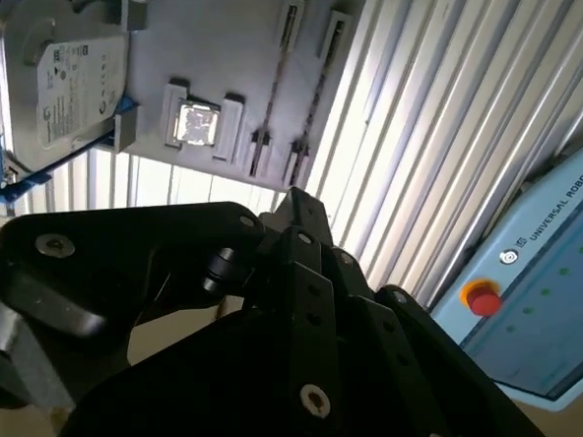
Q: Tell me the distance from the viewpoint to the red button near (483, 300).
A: 379 mm.
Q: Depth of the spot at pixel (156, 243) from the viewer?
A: 88 mm.
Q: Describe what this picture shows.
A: A black robotic gripper reaches over a ridged metal work surface, with a grey tray holding computer parts at the upper left and a blue Universal Robots control panel at the right.
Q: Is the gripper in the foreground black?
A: Yes, it is black.
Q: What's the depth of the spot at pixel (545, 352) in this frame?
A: 445 mm.
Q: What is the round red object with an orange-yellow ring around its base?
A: It is an emergency stop button.
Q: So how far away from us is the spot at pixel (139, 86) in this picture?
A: 325 mm.
